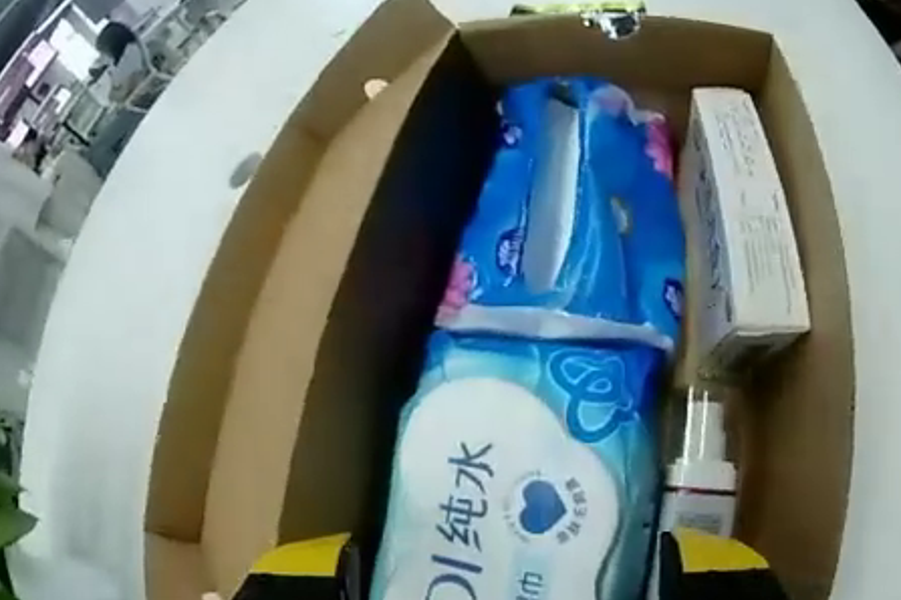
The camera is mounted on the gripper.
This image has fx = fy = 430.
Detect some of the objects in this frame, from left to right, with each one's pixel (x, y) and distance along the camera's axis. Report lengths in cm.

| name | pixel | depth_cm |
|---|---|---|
| blue wet wipes pack | [575, 232] | 14.3 |
| white small box | [750, 301] | 11.9 |

